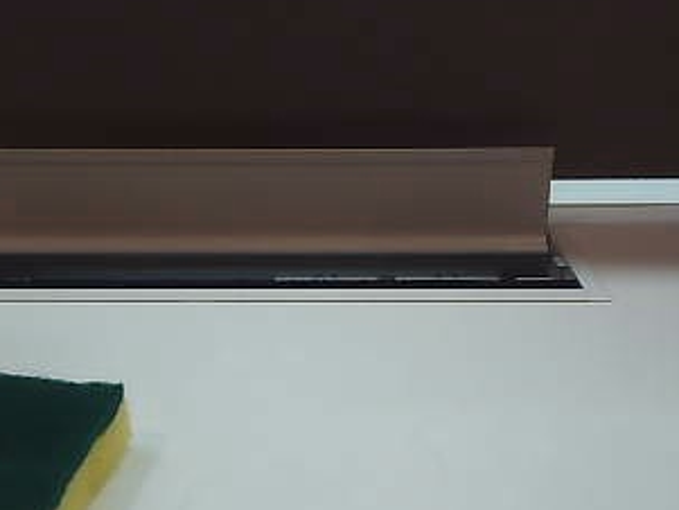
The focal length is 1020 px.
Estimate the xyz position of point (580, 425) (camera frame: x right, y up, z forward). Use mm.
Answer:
(107, -76, 458)

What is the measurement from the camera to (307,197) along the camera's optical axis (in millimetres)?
672

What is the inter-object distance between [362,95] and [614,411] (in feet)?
0.980

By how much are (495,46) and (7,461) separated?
43.2 cm

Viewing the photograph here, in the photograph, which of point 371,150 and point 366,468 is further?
point 371,150

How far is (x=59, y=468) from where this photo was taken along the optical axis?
0.364 meters

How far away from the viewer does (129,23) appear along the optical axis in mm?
659

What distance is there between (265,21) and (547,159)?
19.8 centimetres

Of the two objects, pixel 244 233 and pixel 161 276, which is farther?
pixel 244 233

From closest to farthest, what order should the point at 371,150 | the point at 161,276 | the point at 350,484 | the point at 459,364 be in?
the point at 350,484
the point at 459,364
the point at 161,276
the point at 371,150

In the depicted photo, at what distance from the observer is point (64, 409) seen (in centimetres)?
40.2

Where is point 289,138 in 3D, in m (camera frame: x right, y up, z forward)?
(-0.033, 0.077, 0.696)

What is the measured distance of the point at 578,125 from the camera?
70.1cm

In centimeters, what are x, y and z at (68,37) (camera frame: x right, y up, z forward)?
(-17.2, 13.8, 66.1)

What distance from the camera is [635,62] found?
2.248 ft

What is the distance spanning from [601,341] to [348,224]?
202 millimetres

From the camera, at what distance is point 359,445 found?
17.17 inches

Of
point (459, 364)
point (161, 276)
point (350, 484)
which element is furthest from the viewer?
point (161, 276)

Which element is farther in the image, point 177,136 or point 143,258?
point 177,136

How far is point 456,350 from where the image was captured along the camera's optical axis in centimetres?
52.3

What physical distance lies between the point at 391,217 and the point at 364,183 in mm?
29

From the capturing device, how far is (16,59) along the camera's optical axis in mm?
666

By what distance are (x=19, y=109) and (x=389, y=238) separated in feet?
0.846
